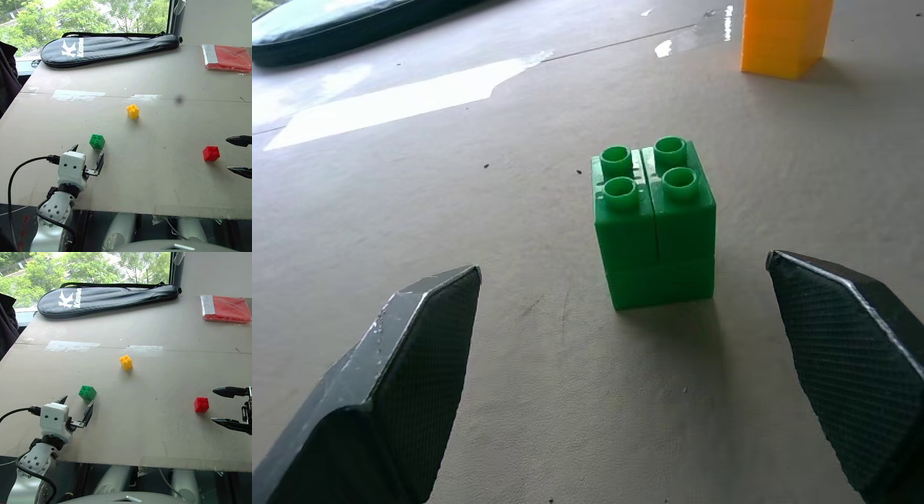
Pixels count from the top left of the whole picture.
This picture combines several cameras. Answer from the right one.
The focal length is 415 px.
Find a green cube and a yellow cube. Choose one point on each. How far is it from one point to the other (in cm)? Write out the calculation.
Green cube: at (654, 223), depth ≈ 11.3 cm
Yellow cube: at (784, 36), depth ≈ 20.7 cm
Offset across the image ≈ 13.1 cm
Depth offset = 20.7 − 11.3 = 9.4 cm
Distance = √(offset across the image² + depth offset²) = √(13.1² + 9.4²) = 16.1 cm
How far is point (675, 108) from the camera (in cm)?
22.0
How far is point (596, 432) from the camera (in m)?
0.111
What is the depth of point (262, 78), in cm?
45.2
